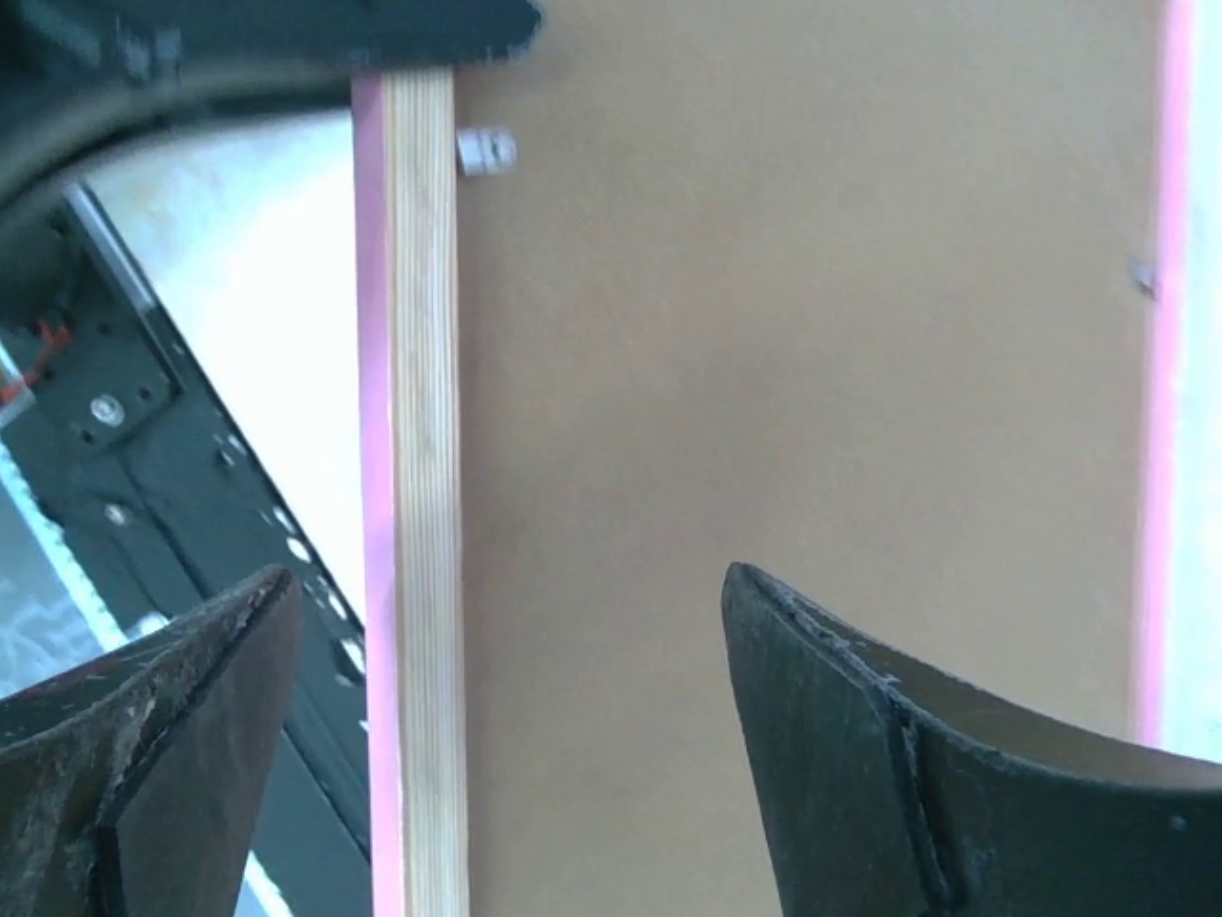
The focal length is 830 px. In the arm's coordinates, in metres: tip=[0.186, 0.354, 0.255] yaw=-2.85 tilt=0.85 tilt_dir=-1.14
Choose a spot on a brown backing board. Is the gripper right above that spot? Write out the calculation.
Brown backing board: at (804, 306)
Spot straight below the gripper: (543, 548)
Error right in the picture ≈ 0.067 m
Error up in the picture ≈ 0.062 m
Picture right, in the arm's axes = (cos(yaw), sin(yaw)) = (cos(-2.85), sin(-2.85)) = (-0.958, -0.287)
Picture up, in the arm's axes = (-sin(yaw), cos(yaw)) = (0.287, -0.958)
Move = error right × picture right + error up × picture up = 0.067 × (-0.958, -0.287) + 0.062 × (0.287, -0.958) = (-0.046, -0.079) m
Target = tip + move = (0.186, 0.354) + (-0.046, -0.079) = (0.140, 0.275) m
Length of the move = √((-0.046)² + (-0.079)²) = 0.091 m
Lined up (within 0.02 m)? 0.091 ≥ 0.02, so no
